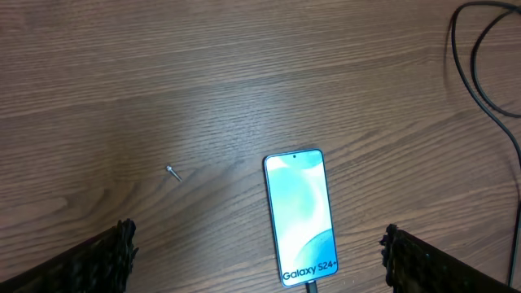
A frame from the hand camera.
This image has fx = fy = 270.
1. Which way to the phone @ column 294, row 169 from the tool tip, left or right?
Horizontally, the phone @ column 294, row 169 is offset from the gripper to the right.
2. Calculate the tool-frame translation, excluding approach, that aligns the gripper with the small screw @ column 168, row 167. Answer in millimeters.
In the gripper's frame, pointing the fingers straight at the small screw @ column 168, row 167 calls for a shift of 101 millimeters left and 75 millimeters down.
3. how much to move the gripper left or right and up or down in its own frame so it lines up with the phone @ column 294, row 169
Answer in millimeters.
In the tool frame, pointing the fingers straight at the phone @ column 294, row 169 calls for a shift of 39 millimeters right and 91 millimeters down.
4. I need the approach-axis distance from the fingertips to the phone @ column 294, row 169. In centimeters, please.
Ignoring sideways offset, the phone @ column 294, row 169 is ahead of the fingertips along the approach axis by 20.1 centimeters.
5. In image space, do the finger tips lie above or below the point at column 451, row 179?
In the photo, the finger tips are below the point at column 451, row 179.
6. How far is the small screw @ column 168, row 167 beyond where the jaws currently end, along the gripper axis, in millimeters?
Along where the gripper points, the separation between its tips and the small screw @ column 168, row 167 is 179 millimeters.
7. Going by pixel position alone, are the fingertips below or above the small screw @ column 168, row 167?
In the camera image, the fingertips are below the small screw @ column 168, row 167.
